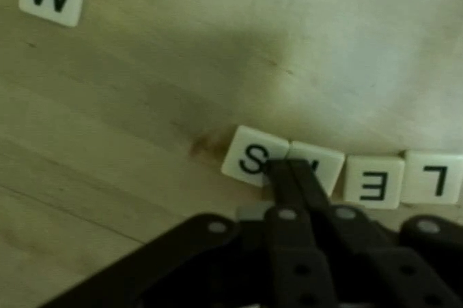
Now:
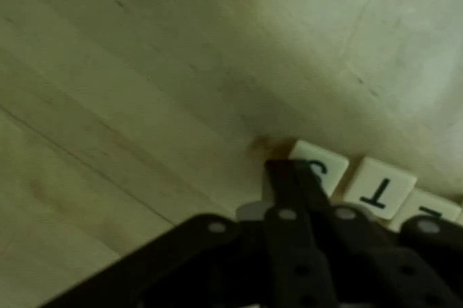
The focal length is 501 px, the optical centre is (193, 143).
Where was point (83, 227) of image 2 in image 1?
[62, 265]
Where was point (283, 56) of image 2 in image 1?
[194, 58]
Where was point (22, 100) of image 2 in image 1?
out of view
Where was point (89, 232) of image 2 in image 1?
[68, 268]
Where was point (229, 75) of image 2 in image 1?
[150, 87]
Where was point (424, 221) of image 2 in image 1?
on the gripper
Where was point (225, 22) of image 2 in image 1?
[130, 39]
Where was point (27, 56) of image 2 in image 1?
out of view
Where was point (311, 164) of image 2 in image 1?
[252, 154]
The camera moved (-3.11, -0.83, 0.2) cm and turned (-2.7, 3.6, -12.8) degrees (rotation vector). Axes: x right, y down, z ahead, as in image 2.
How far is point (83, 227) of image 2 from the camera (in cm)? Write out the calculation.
Same point in image 1: (62, 265)
Lens distortion: small
With the camera's turn undone = (62, 265) rotated by (2.7, -3.6, 12.8) degrees = (8, 207)
Disparity in x = 8 − 83 = -75 px
Pixels from centre = 8 − 193 = -185 px
Depth = (focal length × move right − pixels from centre × move ahead) ÷ disparity = (501 × (-3.11) − (-185) × 0.2) ÷ (-75) = (-1558.11 − (-37)) ÷ (-75) = -1521.11 ÷ (-75) = 20.3 cm
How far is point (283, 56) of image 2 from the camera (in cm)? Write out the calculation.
Same point in image 1: (194, 58)
Lens distortion: small
With the camera's turn undone = (194, 58) rotated by (2.7, -3.6, 12.8) degrees = (184, 32)
Disparity in x = 184 − 283 = -99 px
Pixels from centre = 184 − 193 = -9 px
Depth = (focal length × move right − pixels from centre × move ahead) ÷ disparity = (501 × (-3.11) − (-9) × 0.2) ÷ (-99) = (-1558.11 − (-1.8)) ÷ (-99) = -1556.31 ÷ (-99) = 15.7 cm
